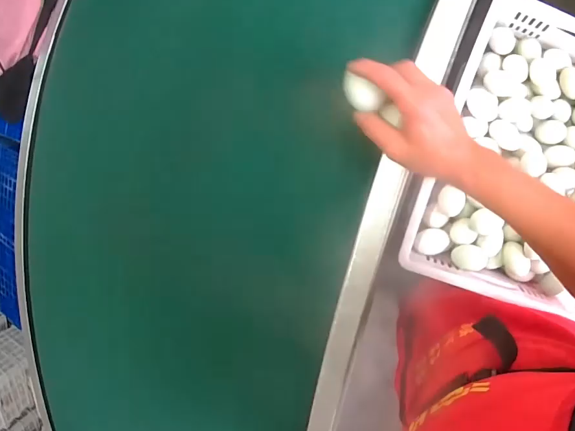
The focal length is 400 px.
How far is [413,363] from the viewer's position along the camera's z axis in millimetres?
572

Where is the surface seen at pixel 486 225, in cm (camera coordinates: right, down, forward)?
(30.6, 1.1, 56.1)

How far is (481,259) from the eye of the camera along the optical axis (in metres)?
0.572

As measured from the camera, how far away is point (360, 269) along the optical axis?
1.626ft

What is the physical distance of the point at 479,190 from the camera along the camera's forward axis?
349 millimetres

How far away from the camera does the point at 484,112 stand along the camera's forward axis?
583 mm

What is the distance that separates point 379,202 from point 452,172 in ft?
0.419

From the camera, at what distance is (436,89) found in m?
0.375

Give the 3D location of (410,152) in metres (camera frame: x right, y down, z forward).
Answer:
(0.118, -0.064, 0.375)

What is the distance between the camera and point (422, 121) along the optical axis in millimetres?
358

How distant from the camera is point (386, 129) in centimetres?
38.5

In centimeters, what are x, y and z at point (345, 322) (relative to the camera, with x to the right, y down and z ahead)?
(7.5, 14.2, 51.5)

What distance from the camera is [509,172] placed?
32.9 centimetres
